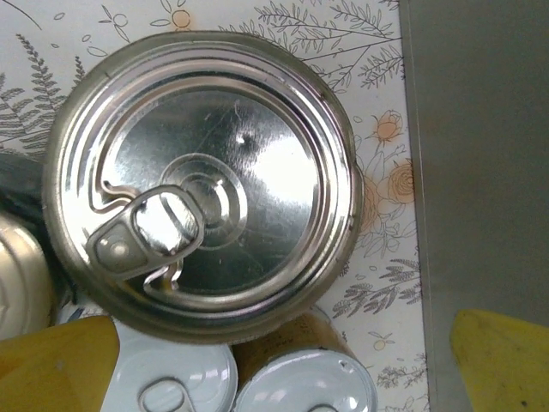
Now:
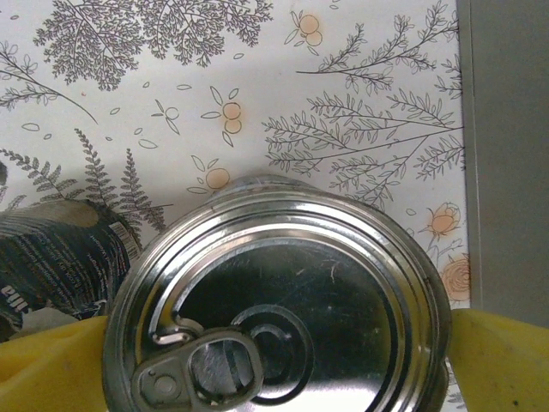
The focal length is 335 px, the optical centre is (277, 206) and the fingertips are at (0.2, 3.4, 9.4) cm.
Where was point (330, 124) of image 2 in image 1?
[278, 33]
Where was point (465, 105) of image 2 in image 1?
[402, 16]
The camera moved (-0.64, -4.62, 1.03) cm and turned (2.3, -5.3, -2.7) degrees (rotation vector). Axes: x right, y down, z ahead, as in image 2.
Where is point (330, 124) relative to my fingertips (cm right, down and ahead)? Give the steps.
Same point in image 1: (278, 33)
Lens distortion: small
With the camera's turn undone = (278, 33) rotated by (-2.3, 5.3, 2.7) degrees = (316, 50)
Disparity in y = 50 - 124 = -74 px
Pixels from centre = 50 - 206 = -156 px
Depth = (focal length * move down - pixels from centre * move ahead) / disparity = (335 * (-4.62) - (-156) * 1.03) / (-74) = (-1547.7 - (-160.68)) / (-74) = -1387.02 / (-74) = 18.7 cm
Right of the camera = (x - centre x) * depth / focal length = (330 - 277) * 18.7 / 335 = 3.0 cm
Down from the camera = (y - centre y) * depth / focal length = (124 - 206) * 18.7 / 335 = -4.6 cm
From the fingertips = (right, down, depth) - fingertips = (3.0, -4.6, 18.7) - (0.2, 3.4, 9.4) = (2.8, -8.0, 9.3) cm
If I closed now, would that point be between the fingertips? no
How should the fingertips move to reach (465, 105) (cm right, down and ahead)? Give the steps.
Same point in image 1: (402, 16)
Lens distortion: small
With the camera's turn undone = (402, 16) rotated by (-2.3, 5.3, 2.7) degrees = (444, 33)
Disparity in y = 33 - 105 = -72 px
Pixels from centre = 33 - 206 = -173 px
Depth = (focal length * move down - pixels from centre * move ahead) / disparity = (335 * (-4.62) - (-173) * 1.03) / (-72) = (-1547.7 - (-178.19)) / (-72) = -1369.51 / (-72) = 19.0 cm
Right of the camera ~ 10.8 cm
Down from the camera ~ -5.8 cm
From the fingertips = (right, down, depth) - fingertips = (10.8, -5.8, 19.0) - (0.2, 3.4, 9.4) = (10.6, -9.2, 9.6) cm
If I closed now, would that point be between the fingertips? no
